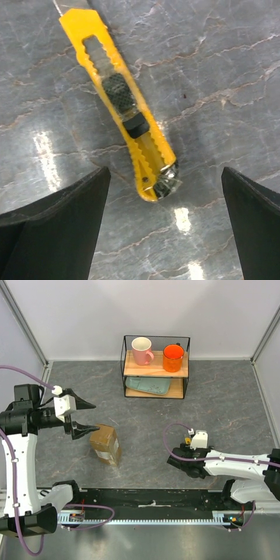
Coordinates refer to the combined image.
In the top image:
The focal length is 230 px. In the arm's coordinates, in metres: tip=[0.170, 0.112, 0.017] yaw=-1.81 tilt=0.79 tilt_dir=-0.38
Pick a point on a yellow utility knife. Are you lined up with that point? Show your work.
Yellow utility knife: at (123, 105)
Going straight down, the gripper lands at: (165, 172)
Gap right in the image ≈ -0.026 m
Gap up in the image ≈ 0.043 m
Image right, in the arm's axes = (cos(yaw), sin(yaw)) = (cos(-1.81), sin(-1.81)) = (-0.237, -0.972)
Image up, in the arm's axes = (-sin(yaw), cos(yaw)) = (0.972, -0.237)
Move = gap right · image right + gap up · image up = -0.026 · (-0.237, -0.972) + 0.043 · (0.972, -0.237) = (0.048, 0.015) m
Target = tip + move = (0.170, 0.112) + (0.048, 0.015) = (0.218, 0.127) m
Length of the move = √(0.048² + 0.015²) = 0.050 m
Lined up (within 0.02 m)? 0.050 ≥ 0.02, so no
